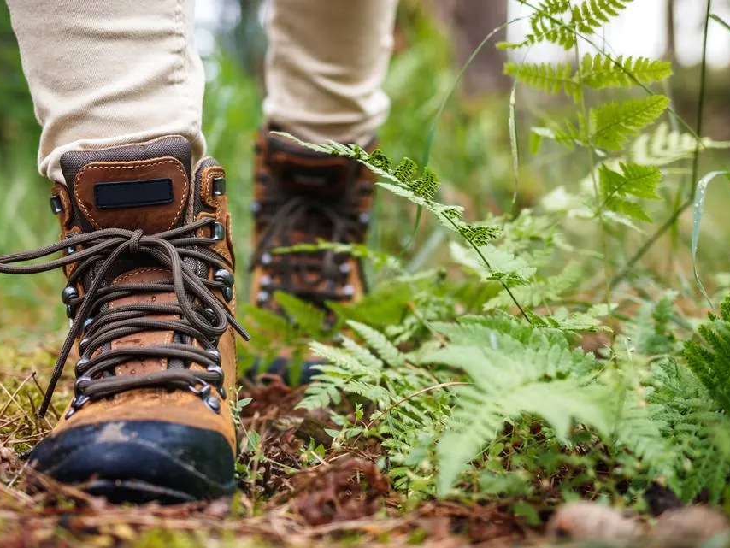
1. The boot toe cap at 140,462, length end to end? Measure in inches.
That's around 3.8 inches.
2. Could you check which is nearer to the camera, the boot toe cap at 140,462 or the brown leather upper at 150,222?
It looks like the boot toe cap is nearer.
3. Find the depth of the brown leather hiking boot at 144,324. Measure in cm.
Roughly 48.2 centimeters.
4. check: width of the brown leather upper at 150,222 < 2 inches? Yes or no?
no
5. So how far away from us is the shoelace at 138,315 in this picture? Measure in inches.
It's 19.4 inches away.
